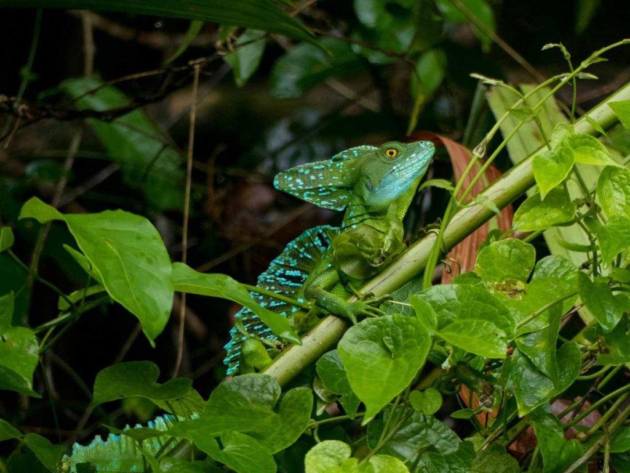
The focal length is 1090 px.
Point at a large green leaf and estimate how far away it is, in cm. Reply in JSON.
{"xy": [534, 142], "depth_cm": 50.9}
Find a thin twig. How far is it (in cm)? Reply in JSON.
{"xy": [185, 222], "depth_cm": 55.3}
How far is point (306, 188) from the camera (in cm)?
46.5
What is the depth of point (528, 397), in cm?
34.2
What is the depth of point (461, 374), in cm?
35.8
